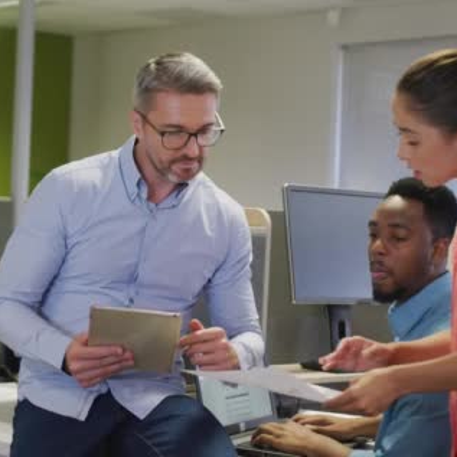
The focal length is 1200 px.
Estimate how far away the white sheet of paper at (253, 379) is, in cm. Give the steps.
Opposite edges: (184, 370), (328, 401)
Real size: about 21.6 cm
Size in the image = sqrt((328 - 184)^2 + (401 - 370)^2) = 147 px
Distance = focal length * real size / size in the image = 1200 * 21.6 / 147 = 176.3 cm
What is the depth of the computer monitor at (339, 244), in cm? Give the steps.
Opposite edges: (332, 188), (332, 304)
Real size: about 29.8 cm
Size in the image = 304 - 188 = 116 px
Distance = focal length * real size / size in the image = 1200 * 29.8 / 116 = 308.3 cm
